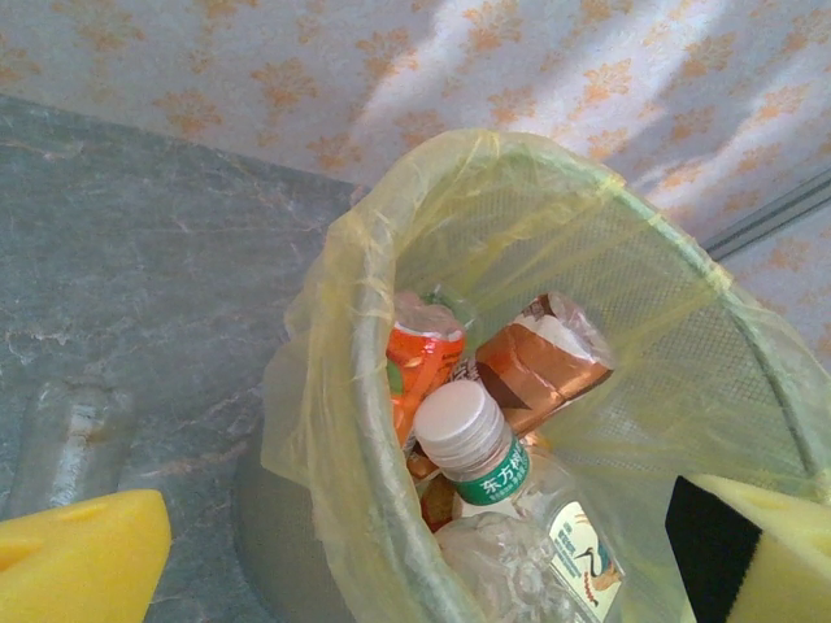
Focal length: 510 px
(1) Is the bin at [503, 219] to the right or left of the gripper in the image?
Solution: right
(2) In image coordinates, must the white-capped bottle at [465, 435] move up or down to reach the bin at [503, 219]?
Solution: up
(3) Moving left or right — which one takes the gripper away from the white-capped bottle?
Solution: left
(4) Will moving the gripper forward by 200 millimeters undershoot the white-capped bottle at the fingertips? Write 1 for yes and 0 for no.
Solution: 0
